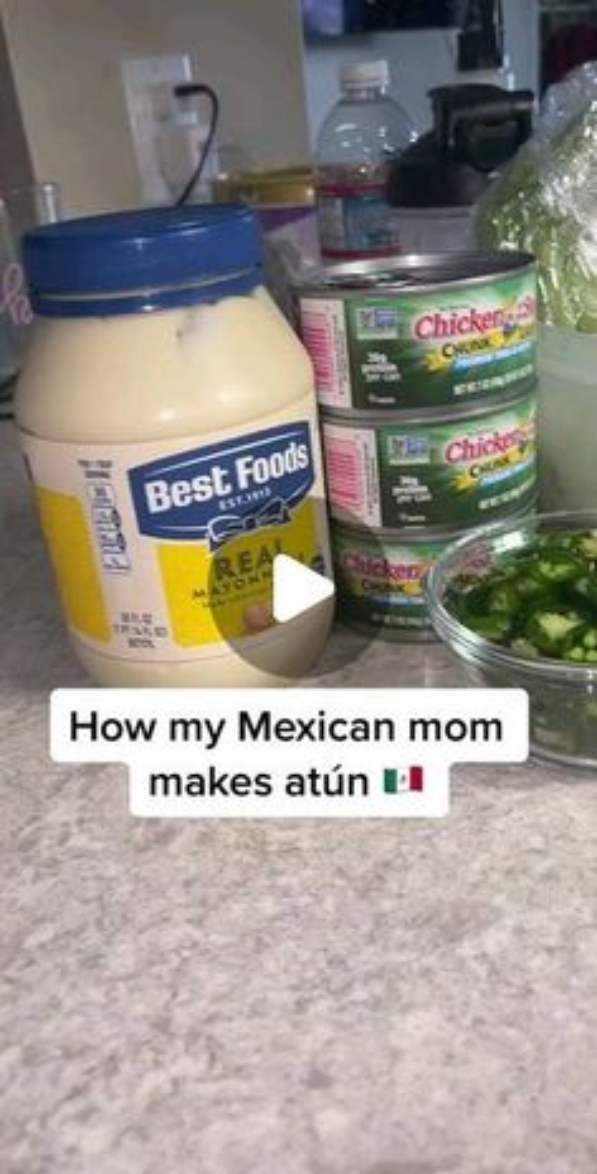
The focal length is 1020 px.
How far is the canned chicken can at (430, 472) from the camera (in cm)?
46.1
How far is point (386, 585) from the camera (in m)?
0.489
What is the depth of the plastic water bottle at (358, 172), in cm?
85.6
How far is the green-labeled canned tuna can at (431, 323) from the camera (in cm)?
43.7
